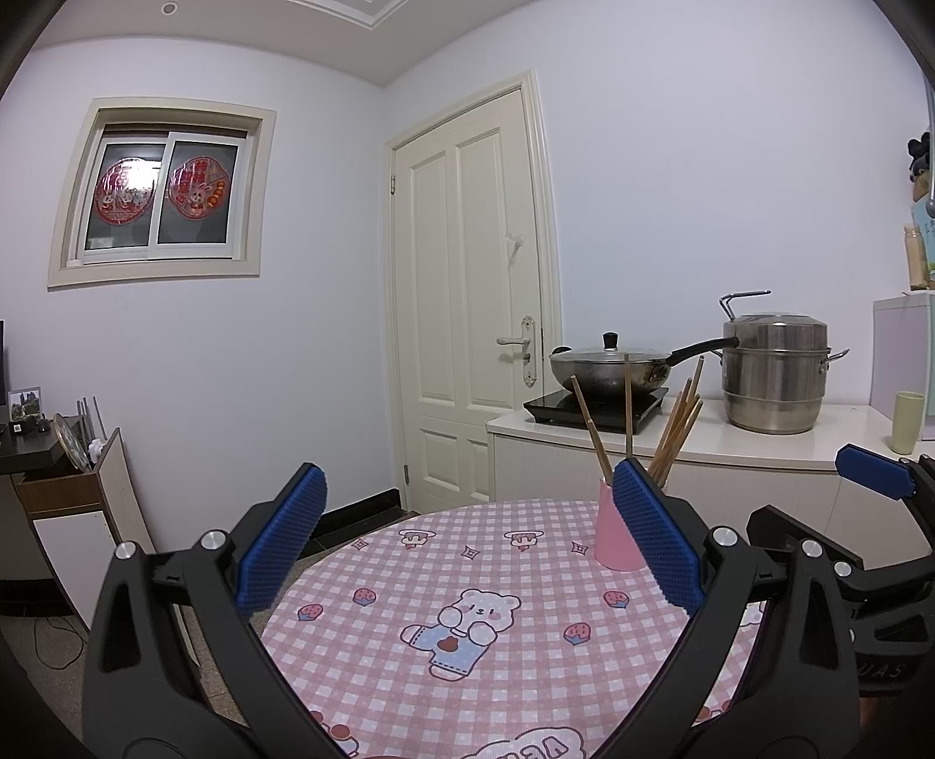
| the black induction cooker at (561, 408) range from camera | 76.1 cm |
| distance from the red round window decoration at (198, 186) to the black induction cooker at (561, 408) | 172.9 cm |
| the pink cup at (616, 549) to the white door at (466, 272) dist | 127.2 cm |
